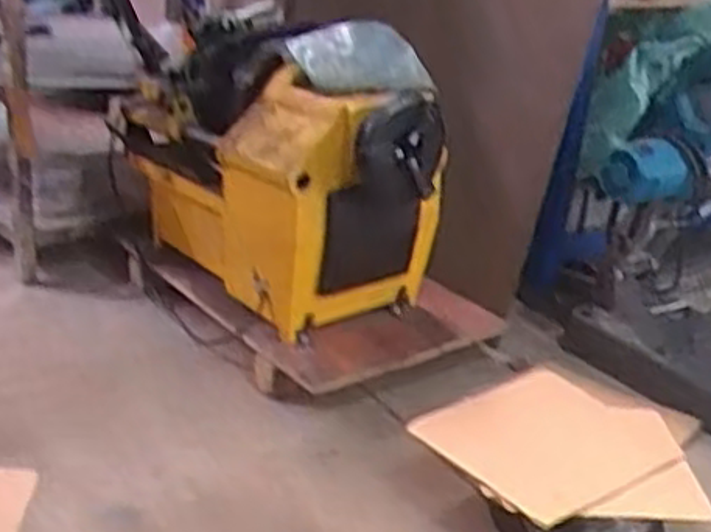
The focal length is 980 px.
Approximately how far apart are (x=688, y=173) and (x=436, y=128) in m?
0.456

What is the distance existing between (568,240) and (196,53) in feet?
2.749

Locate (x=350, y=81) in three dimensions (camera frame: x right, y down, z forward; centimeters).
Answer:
(-0.7, -28.9, 154.8)

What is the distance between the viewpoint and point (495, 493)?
121.4cm

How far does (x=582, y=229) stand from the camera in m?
1.974

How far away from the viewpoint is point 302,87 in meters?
1.536

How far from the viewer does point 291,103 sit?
153.5cm

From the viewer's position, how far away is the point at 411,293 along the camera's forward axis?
5.428ft

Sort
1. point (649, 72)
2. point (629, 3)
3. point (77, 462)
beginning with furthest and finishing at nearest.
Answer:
point (649, 72) → point (629, 3) → point (77, 462)

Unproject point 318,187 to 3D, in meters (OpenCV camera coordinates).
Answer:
(-0.057, -0.120, 1.514)

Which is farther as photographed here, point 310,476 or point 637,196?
point 637,196

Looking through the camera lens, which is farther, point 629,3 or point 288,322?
point 629,3

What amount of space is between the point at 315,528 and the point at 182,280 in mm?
615

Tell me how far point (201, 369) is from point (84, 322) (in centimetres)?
25.4

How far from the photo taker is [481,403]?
136.6 cm

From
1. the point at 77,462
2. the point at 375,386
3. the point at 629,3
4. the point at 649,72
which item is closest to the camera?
the point at 77,462

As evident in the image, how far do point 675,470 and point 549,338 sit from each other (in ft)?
1.722

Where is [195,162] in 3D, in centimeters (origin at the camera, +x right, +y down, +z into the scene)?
(-26.8, -17.3, 166.3)

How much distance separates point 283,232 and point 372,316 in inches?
11.31

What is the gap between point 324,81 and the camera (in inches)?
60.13

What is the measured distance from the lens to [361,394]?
5.014 feet

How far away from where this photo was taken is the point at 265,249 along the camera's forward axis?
5.024 ft
